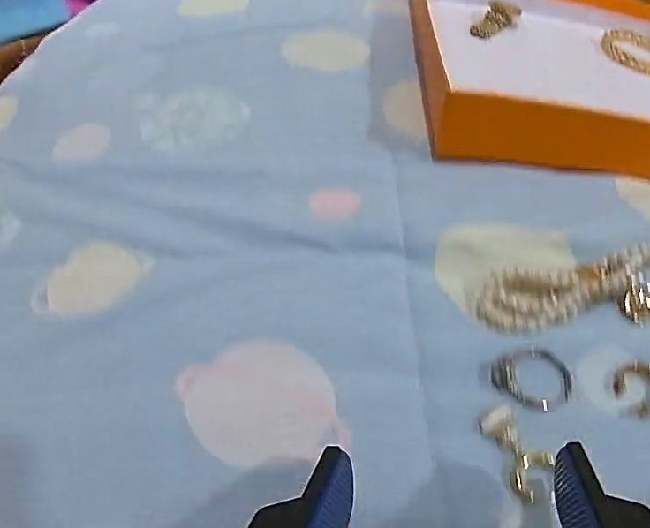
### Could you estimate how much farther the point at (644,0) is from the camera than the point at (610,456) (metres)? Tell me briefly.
About 0.312 metres.

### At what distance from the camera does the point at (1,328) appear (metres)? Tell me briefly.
0.166 metres.

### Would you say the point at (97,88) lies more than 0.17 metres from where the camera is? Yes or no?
yes

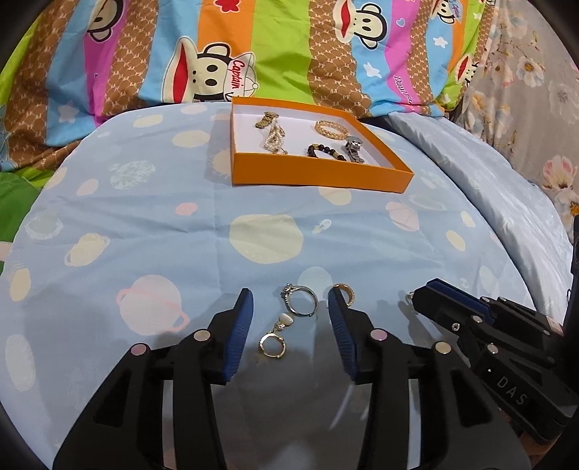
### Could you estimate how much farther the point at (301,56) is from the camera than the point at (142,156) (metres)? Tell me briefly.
About 0.202 metres.

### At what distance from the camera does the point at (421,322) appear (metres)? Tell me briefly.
0.136 metres.

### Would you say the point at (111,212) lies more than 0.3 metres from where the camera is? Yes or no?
no

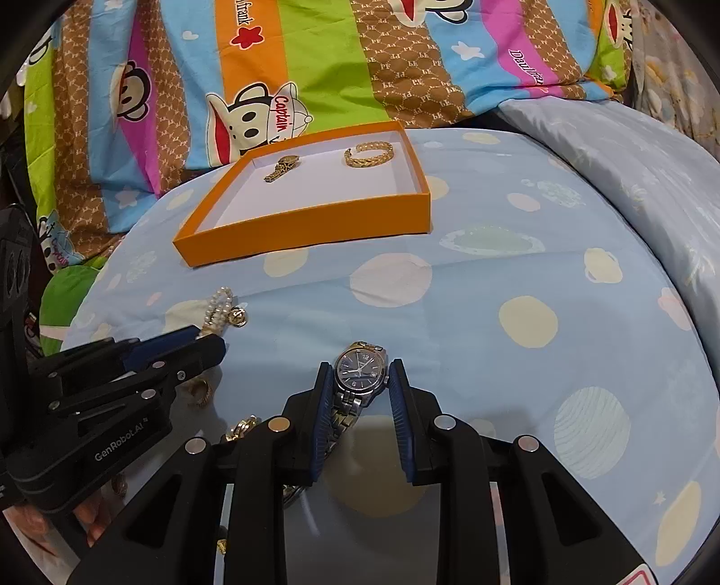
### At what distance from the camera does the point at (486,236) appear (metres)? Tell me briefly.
0.176 metres.

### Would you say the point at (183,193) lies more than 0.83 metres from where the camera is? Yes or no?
no

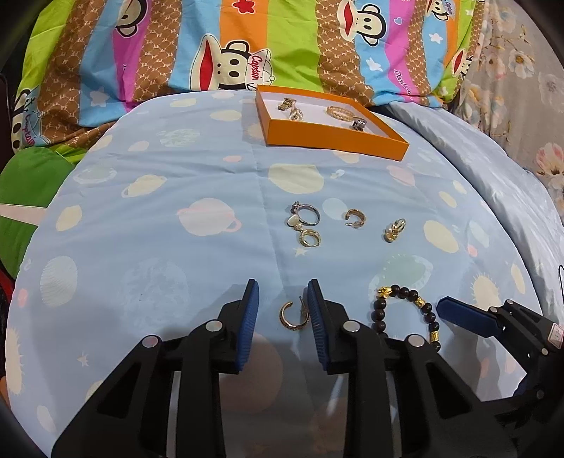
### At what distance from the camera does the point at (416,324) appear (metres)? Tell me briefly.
0.120 metres.

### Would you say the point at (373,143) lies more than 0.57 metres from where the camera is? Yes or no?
no

